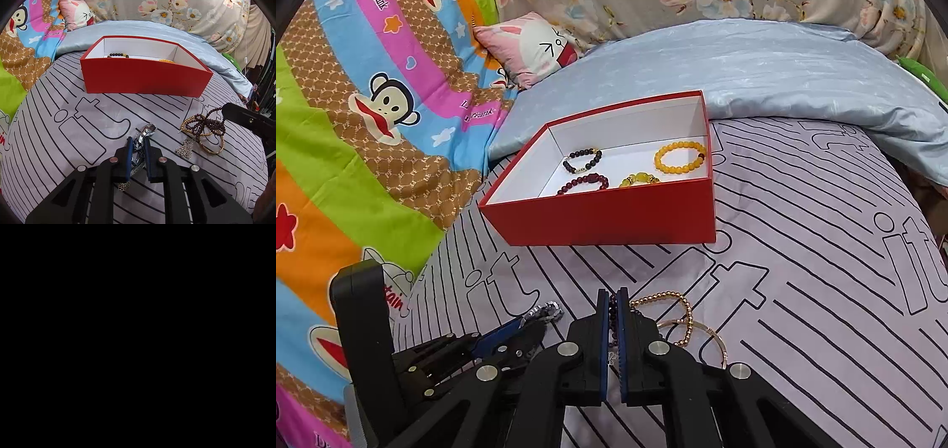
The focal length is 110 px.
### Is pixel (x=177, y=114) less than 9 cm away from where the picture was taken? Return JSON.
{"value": false}

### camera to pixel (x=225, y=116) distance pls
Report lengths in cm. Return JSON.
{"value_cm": 9.0}

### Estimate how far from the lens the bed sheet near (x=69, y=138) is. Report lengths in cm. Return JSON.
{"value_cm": 11.7}

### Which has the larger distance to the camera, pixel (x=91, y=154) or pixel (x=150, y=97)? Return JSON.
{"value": "pixel (x=150, y=97)"}

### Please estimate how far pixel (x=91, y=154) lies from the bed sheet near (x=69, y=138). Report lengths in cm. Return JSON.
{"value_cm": 4.1}

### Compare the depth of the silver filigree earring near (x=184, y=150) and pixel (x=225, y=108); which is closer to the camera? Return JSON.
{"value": "pixel (x=225, y=108)"}

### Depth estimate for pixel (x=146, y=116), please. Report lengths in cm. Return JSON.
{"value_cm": 15.5}

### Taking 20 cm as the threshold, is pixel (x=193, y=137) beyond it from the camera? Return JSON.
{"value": false}

